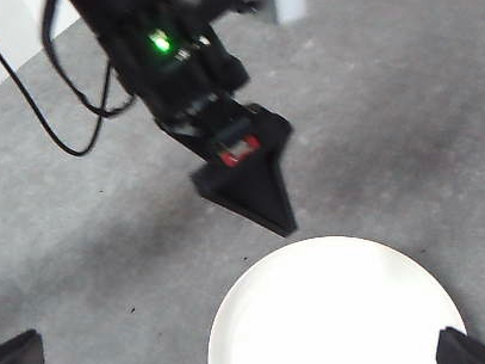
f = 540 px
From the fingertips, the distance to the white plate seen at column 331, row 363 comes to 34.1 cm.
